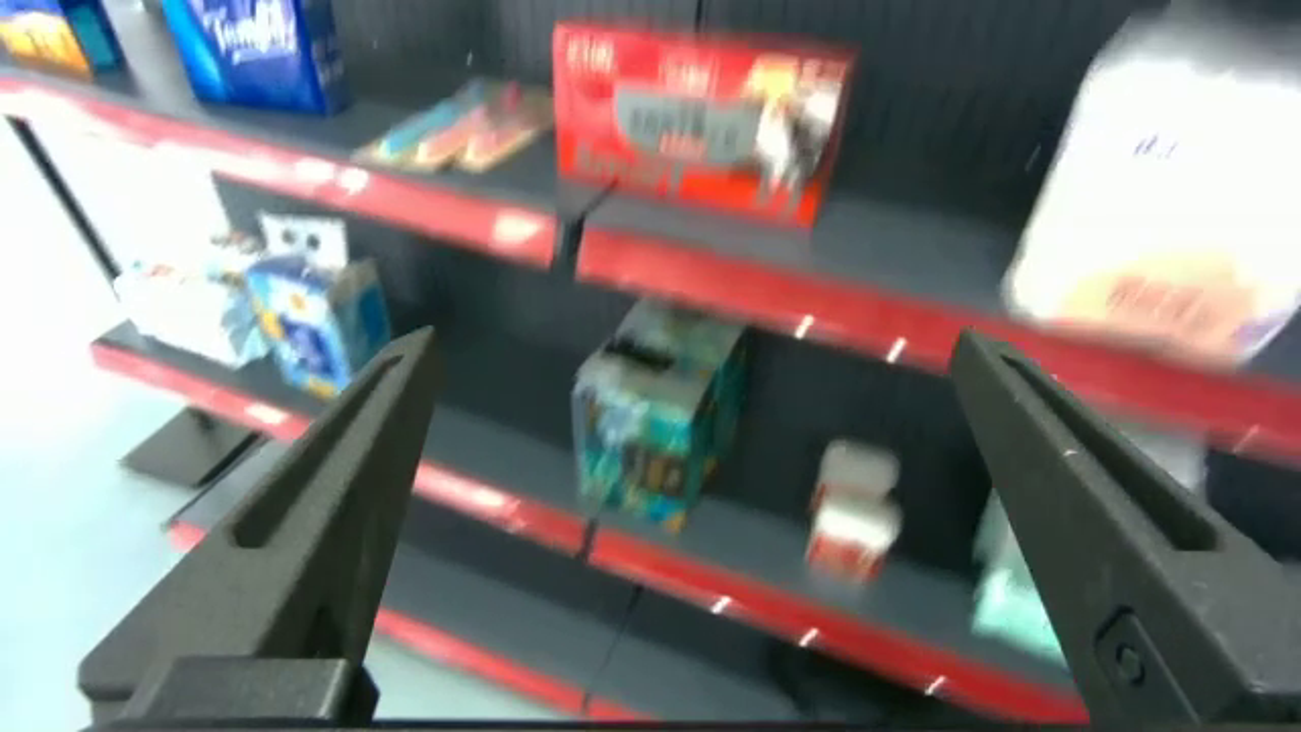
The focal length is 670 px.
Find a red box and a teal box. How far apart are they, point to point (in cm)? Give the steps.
Red box: pixel (671, 98), depth ~ 52.0 cm
Teal box: pixel (661, 379), depth ~ 68.4 cm
Difference across the image ~ 21.9 cm
Depth difference = 68.4 - 52.0 = 16.4 cm
Total distance = sqrt(difference across the image**2 + depth difference**2) = sqrt(21.9**2 + 16.4**2) = 27.4 cm
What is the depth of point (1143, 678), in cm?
7.6
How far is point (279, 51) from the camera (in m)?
0.627
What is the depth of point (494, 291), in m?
0.955
